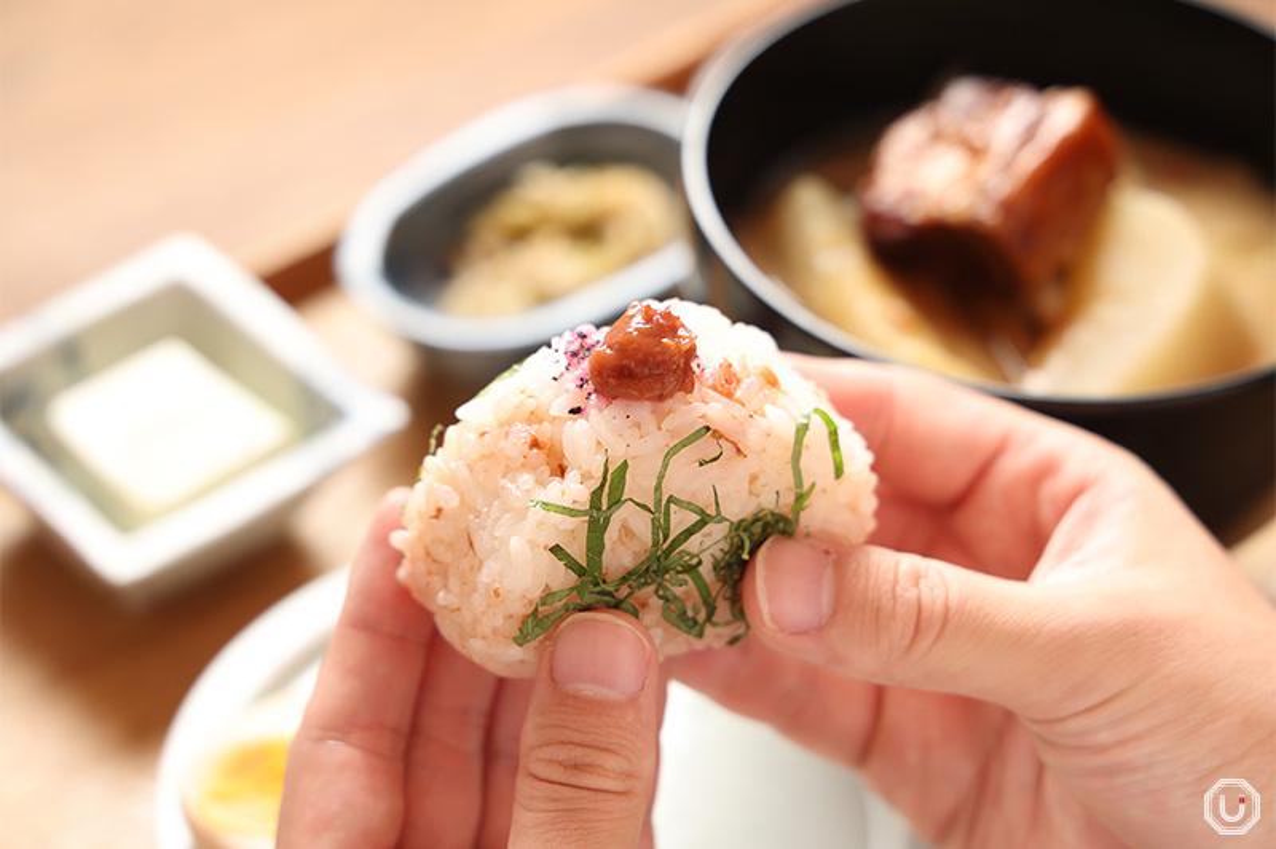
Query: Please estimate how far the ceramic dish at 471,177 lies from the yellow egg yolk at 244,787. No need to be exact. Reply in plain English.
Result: I get 22 cm.
